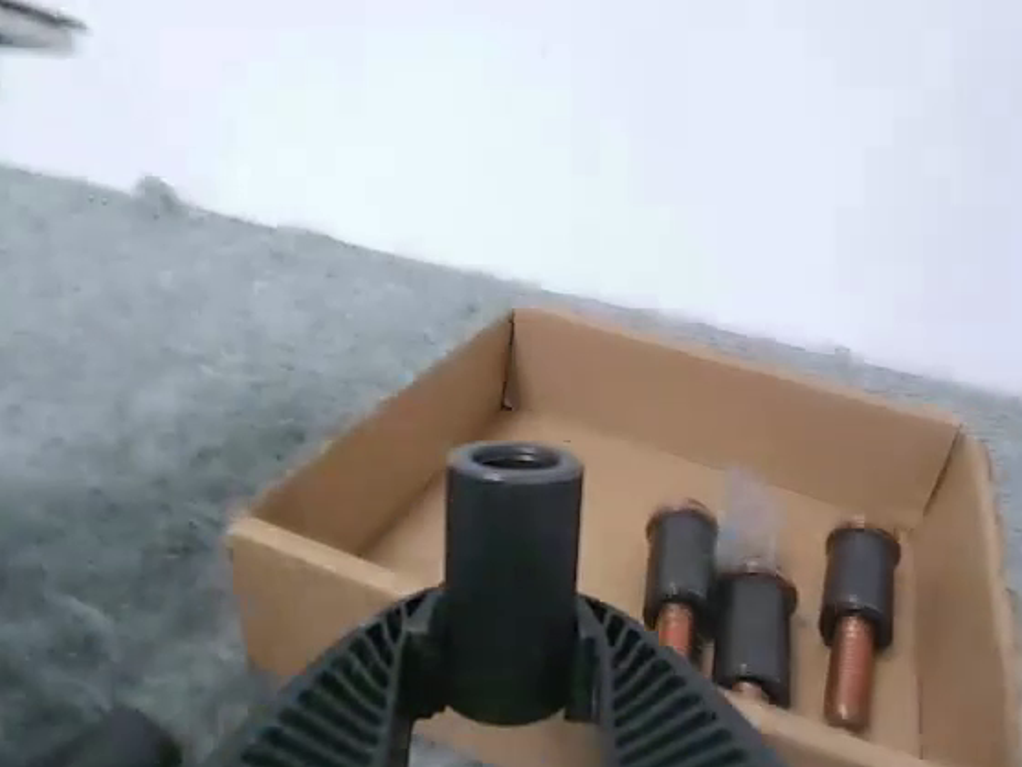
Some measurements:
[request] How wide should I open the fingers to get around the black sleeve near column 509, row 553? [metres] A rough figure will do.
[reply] roughly 0.02 metres
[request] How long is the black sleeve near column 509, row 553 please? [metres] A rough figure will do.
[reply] roughly 0.04 metres
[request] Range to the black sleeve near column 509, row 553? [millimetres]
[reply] roughly 107 millimetres
